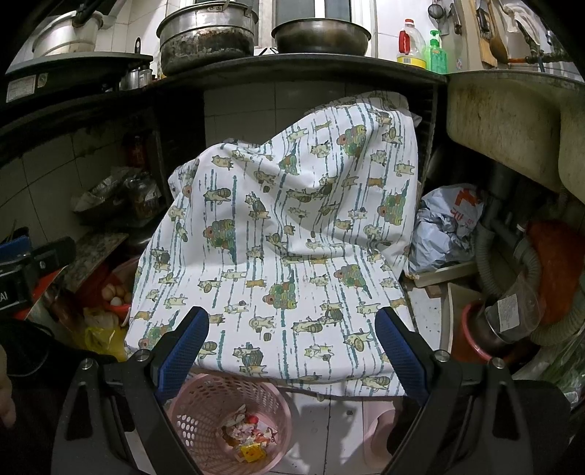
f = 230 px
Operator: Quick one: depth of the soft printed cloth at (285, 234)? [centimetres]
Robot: The distance between the lens and the soft printed cloth at (285, 234) is 48.2 centimetres.
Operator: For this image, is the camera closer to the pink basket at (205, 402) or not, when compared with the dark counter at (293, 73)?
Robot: Yes
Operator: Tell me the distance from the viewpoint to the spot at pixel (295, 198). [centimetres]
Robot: From the viewpoint of this photo, the spot at pixel (295, 198) is 44.8 centimetres away.
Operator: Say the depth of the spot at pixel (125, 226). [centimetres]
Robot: The distance between the lens and the spot at pixel (125, 226) is 58.6 centimetres.
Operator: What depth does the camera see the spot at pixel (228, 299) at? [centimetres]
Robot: Along the camera's viewing axis, the spot at pixel (228, 299) is 42.1 centimetres out.
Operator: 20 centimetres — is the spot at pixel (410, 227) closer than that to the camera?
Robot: No
